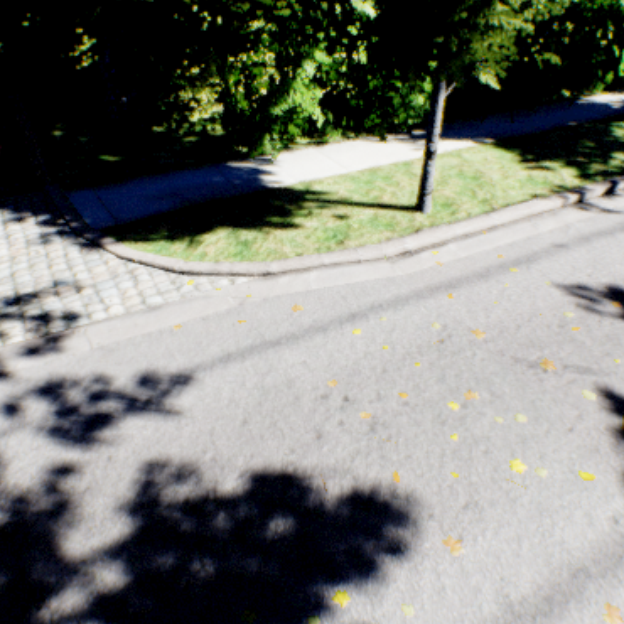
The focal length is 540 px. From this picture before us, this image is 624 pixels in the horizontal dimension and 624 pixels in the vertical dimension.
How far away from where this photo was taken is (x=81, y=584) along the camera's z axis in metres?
3.12

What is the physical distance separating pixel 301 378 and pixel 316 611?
179 cm

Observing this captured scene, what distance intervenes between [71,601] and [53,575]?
0.68 feet

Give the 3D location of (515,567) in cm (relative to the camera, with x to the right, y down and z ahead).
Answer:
(119, 148, 324)

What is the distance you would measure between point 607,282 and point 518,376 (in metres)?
2.02

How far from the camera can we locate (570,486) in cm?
369

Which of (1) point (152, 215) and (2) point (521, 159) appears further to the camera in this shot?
(2) point (521, 159)

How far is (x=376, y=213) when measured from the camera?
6673 mm

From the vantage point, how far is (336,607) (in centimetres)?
304

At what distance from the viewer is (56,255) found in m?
5.86

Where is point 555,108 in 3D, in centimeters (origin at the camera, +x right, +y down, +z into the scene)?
(478, -402, 1042)

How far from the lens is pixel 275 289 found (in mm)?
5462

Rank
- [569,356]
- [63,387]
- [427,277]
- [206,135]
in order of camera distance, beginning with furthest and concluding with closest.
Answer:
[206,135]
[427,277]
[569,356]
[63,387]

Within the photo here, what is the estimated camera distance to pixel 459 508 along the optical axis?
3.53 metres

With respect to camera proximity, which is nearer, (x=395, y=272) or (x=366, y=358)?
(x=366, y=358)

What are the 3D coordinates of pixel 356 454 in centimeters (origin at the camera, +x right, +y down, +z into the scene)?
(31, 99, 385)

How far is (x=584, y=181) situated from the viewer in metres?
7.55

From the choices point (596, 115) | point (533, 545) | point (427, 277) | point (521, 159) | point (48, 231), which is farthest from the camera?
point (596, 115)

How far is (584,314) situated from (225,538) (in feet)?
12.9

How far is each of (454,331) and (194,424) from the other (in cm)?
247

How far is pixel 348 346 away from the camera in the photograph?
15.7 ft

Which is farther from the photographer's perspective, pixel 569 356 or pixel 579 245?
pixel 579 245

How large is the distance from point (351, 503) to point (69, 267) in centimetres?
392
